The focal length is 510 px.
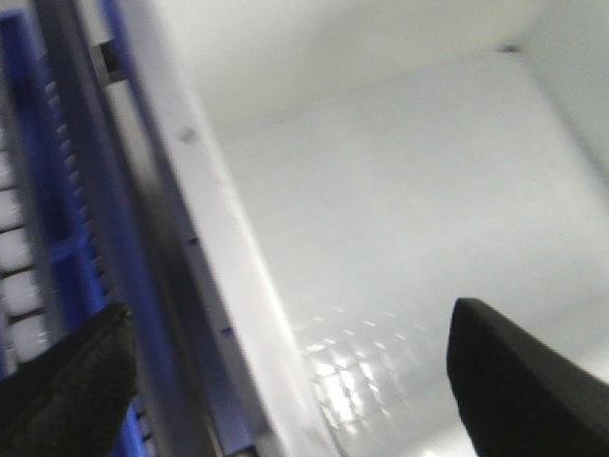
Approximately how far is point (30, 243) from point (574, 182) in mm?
460

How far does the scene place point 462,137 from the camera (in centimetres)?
46.6

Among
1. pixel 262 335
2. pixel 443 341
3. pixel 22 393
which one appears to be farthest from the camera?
pixel 443 341

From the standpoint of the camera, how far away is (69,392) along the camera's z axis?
0.088m

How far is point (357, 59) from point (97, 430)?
38.1cm

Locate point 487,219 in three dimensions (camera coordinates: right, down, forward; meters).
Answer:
(0.156, -0.008, 0.442)

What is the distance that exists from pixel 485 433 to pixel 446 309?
12.39 inches

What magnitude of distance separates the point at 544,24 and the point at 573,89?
0.071m

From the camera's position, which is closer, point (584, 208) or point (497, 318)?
point (497, 318)

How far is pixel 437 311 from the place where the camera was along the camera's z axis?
40.8 cm

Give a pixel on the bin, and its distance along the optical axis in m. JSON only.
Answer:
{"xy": [410, 189], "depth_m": 0.438}

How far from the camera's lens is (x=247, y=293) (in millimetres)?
168

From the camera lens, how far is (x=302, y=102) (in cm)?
44.5

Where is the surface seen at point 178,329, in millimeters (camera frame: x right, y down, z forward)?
(-91, 72, 371)

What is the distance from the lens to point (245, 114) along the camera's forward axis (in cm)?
42.3

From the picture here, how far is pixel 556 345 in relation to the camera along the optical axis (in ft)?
1.263

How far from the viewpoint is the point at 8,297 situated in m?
0.362

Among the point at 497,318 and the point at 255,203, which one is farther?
the point at 255,203
